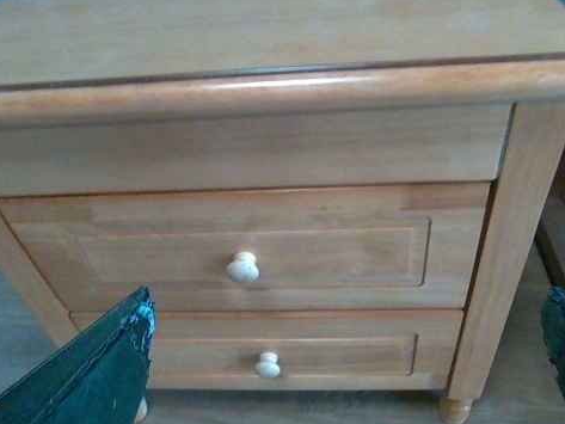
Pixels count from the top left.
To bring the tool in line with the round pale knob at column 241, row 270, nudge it left.
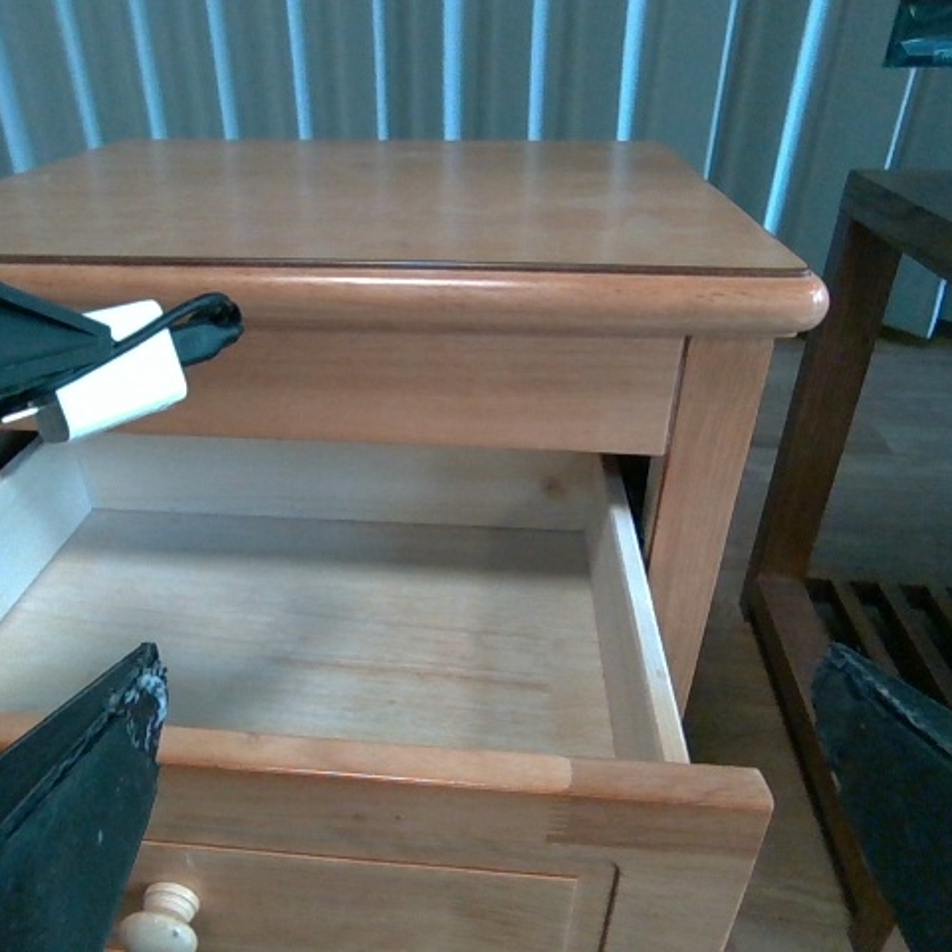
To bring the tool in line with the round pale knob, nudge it left.
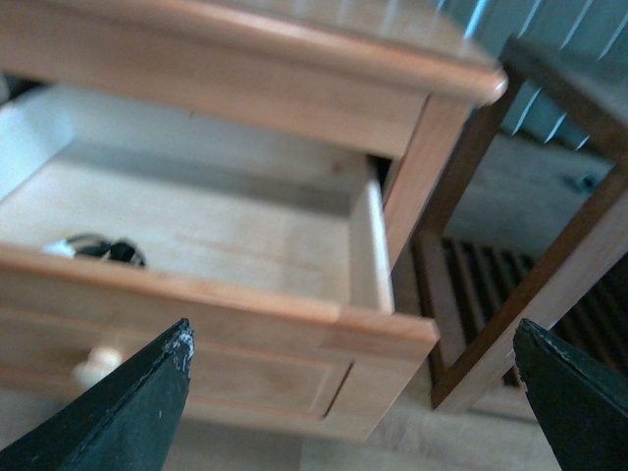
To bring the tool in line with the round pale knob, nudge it left.
